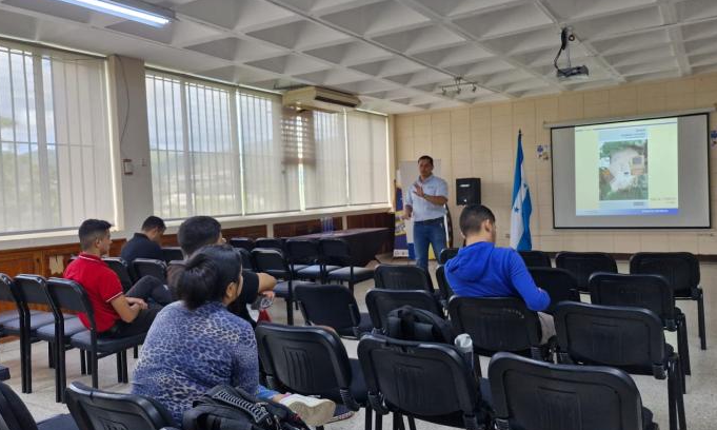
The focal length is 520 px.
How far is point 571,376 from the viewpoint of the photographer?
1.56m

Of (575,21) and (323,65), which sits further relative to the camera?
(323,65)

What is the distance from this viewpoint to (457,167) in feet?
34.0

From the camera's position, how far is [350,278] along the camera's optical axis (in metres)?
5.24

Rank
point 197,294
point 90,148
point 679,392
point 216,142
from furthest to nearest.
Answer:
point 216,142
point 90,148
point 679,392
point 197,294

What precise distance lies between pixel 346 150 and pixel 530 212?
3.52 meters

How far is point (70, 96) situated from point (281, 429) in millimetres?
5621

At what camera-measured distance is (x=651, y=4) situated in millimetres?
4786

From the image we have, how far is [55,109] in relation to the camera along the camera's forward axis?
219 inches

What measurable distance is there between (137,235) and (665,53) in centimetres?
673

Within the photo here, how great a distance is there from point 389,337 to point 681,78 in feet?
27.4

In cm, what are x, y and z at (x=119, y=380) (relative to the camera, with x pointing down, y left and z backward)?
(118, 170, -373)

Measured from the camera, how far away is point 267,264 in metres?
5.04

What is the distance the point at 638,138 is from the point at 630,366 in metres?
7.10

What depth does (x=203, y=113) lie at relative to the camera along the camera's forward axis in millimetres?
7249

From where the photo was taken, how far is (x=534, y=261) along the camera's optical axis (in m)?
4.23

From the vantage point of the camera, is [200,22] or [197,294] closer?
[197,294]

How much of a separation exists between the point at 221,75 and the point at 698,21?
5.67 m

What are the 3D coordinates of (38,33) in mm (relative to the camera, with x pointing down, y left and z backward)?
(-1783, 3140, -5112)

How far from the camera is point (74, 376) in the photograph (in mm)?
3975

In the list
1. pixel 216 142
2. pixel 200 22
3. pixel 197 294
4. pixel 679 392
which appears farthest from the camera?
pixel 216 142

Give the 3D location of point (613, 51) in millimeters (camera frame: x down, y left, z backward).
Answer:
(-2047, -3186, -6432)

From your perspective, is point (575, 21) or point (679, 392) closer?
point (679, 392)
